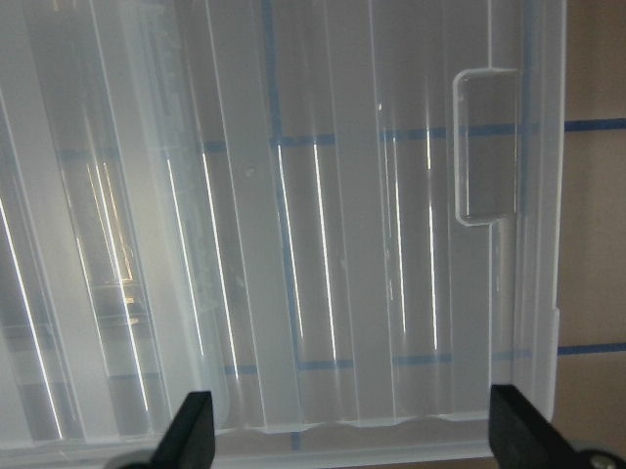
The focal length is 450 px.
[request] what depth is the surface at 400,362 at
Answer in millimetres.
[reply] The surface at 400,362 sits about 494 millimetres away.
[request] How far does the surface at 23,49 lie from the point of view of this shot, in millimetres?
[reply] The depth is 397 millimetres.
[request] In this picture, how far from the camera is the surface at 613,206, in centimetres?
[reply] 45.2 centimetres from the camera.
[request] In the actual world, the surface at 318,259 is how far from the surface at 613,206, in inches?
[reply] Somewhere around 11.8 inches.
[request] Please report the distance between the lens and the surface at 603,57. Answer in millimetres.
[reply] Around 415 millimetres.
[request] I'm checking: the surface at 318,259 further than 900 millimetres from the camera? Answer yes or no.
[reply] no
